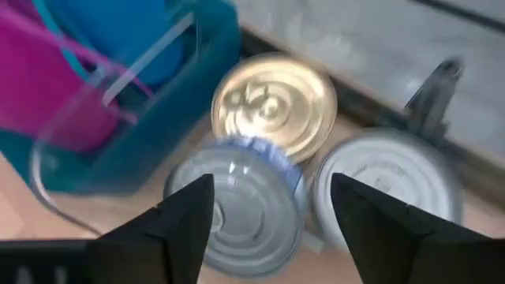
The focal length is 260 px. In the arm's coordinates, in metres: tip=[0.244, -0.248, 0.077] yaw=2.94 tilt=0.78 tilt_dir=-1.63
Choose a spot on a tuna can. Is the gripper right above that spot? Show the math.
Tuna can: at (241, 213)
Where the gripper would land: (277, 187)
Gap right in the picture: about -0.017 m
Gap up in the picture: about -0.010 m
Picture right, in the arm's axes = (cos(yaw), sin(yaw)) = (cos(2.94), sin(2.94)) = (-0.980, 0.200)
Picture up, in the arm's axes = (-sin(yaw), cos(yaw)) = (-0.200, -0.980)
Move = gap right * picture right + gap up * picture up = -0.017 * (-0.980, 0.200) + (-0.010) * (-0.200, -0.980) = (0.019, 0.006) m
Goal = tip + move = (0.244, -0.248) + (0.019, 0.006) = (0.263, -0.242) m
Distance to move = sqrt(0.019^2 + 0.006^2) = 0.01992 m
Lined up (within 0.02 m)? 0.01992 < 0.02, so yes
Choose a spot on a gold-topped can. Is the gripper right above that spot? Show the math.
Gold-topped can: at (275, 103)
Where the gripper would land: (277, 187)
Gap right in the picture: about 0.000 m
Gap up in the picture: about 0.070 m
Picture right, in the arm's axes = (cos(yaw), sin(yaw)) = (cos(2.94), sin(2.94)) = (-0.980, 0.200)
Picture up, in the arm's axes = (-sin(yaw), cos(yaw)) = (-0.200, -0.980)
Move = gap right * picture right + gap up * picture up = 0.000 * (-0.980, 0.200) + 0.070 * (-0.200, -0.980) = (-0.014, -0.069) m
Goal = tip + move = (0.244, -0.248) + (-0.014, -0.069) = (0.230, -0.317) m
Distance to move = sqrt((-0.014)^2 + (-0.069)^2) = 0.070 m
Lined up (within 0.02 m)? 0.070 >= 0.02, so no
